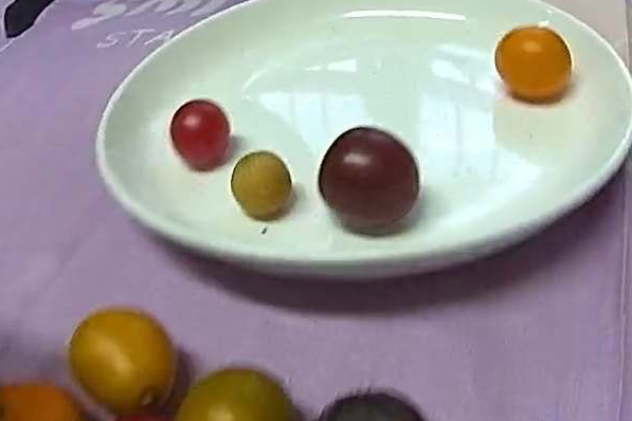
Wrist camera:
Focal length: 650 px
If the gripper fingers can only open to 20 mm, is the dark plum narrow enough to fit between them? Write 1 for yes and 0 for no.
0
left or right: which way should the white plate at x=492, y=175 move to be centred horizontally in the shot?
left
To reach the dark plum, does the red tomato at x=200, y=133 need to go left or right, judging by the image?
right
